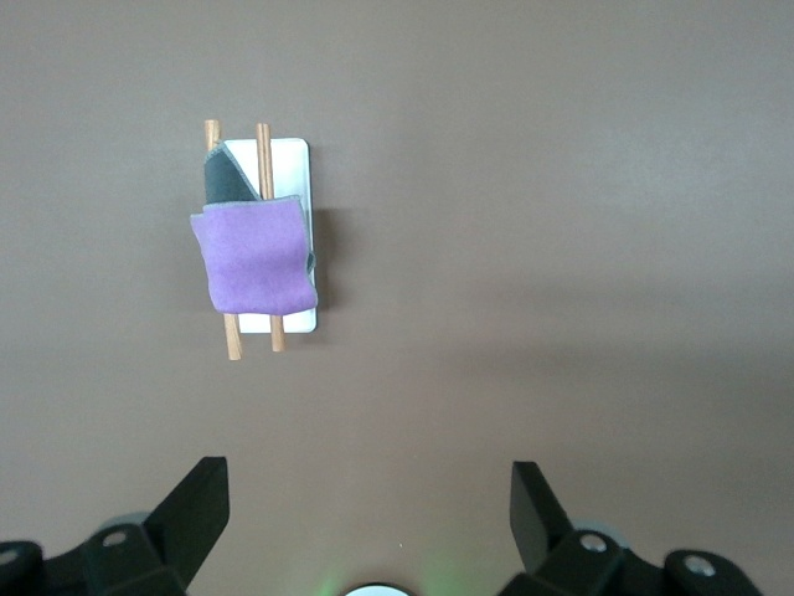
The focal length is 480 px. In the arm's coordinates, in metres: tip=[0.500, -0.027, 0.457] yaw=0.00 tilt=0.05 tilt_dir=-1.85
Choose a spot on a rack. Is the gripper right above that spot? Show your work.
Rack: pixel (264, 167)
Spot straight below the gripper: (398, 303)
Offset right in the picture ≈ -0.133 m
Offset up in the picture ≈ 0.159 m
Picture right, in the arm's axes = (cos(yaw), sin(yaw)) = (cos(0.00), sin(0.00)) = (1.000, 0.000)
Picture up, in the arm's axes = (-sin(yaw), cos(yaw)) = (0.000, 1.000)
Move = offset right × picture right + offset up × picture up = -0.133 × (1.000, 0.000) + 0.159 × (0.000, 1.000) = (-0.133, 0.159) m
Target = tip + move = (0.500, -0.027) + (-0.133, 0.159) = (0.367, 0.132) m
Distance to move = √((-0.133)² + 0.159²) = 0.207 m
Lined up (within 0.02 m)? 0.207 ≥ 0.02, so no
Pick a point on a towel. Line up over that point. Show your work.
Towel: pixel (254, 261)
Spot straight below the gripper: (398, 303)
Offset right in the picture ≈ -0.141 m
Offset up in the picture ≈ 0.063 m
Picture right, in the arm's axes = (cos(yaw), sin(yaw)) = (cos(0.00), sin(0.00)) = (1.000, 0.000)
Picture up, in the arm's axes = (-sin(yaw), cos(yaw)) = (0.000, 1.000)
Move = offset right × picture right + offset up × picture up = -0.141 × (1.000, 0.000) + 0.063 × (0.000, 1.000) = (-0.141, 0.063) m
Target = tip + move = (0.500, -0.027) + (-0.141, 0.063) = (0.359, 0.036) m
Distance to move = √((-0.141)² + 0.063²) = 0.154 m
Already lined up (within 0.02 m)? 0.154 ≥ 0.02, so no
